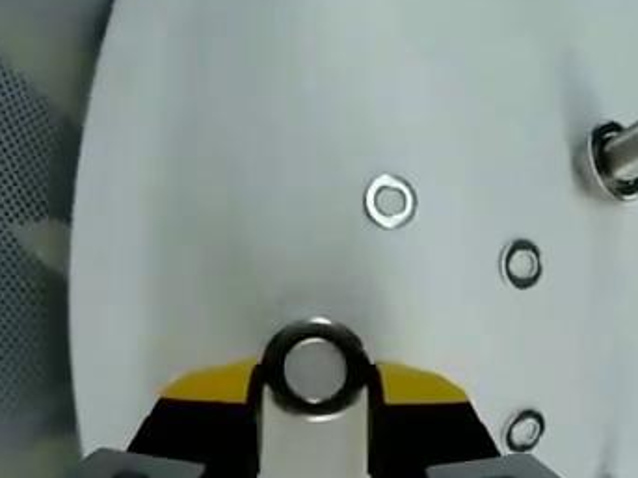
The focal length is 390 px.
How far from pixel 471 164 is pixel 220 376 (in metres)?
0.11

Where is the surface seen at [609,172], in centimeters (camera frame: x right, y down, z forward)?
(11.6, -2.3, 12.5)

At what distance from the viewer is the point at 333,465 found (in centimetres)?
12.6

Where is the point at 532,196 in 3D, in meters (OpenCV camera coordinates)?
(0.085, -0.015, 0.140)

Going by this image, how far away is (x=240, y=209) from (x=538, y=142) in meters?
0.12

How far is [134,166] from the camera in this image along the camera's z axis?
14.4 centimetres

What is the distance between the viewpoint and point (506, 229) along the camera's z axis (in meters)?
0.14

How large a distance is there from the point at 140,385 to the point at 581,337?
0.563 ft

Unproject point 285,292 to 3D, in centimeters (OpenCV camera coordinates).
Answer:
(-1.1, 1.9, 13.6)

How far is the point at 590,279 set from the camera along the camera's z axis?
0.13m

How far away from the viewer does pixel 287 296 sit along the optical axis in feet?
0.45

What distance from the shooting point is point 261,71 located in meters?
0.15

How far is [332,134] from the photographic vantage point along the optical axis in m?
0.14

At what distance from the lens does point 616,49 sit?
0.15 m

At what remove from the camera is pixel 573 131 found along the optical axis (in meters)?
0.14

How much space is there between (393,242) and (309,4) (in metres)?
0.11

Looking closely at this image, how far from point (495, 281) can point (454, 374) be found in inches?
1.44

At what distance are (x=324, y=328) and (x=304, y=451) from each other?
0.05 meters
